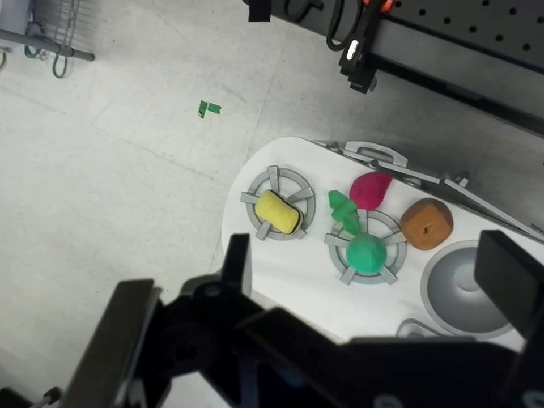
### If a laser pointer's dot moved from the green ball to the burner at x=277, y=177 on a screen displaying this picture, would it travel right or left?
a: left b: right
a

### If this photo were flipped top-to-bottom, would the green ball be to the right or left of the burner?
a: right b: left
a

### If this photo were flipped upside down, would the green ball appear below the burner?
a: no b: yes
a

